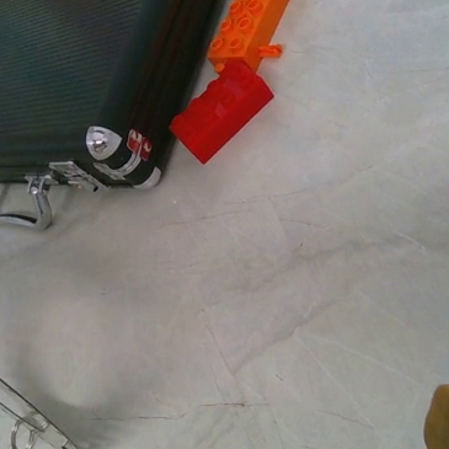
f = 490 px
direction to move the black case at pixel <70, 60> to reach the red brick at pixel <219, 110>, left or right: right
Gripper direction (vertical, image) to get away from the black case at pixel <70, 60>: down.
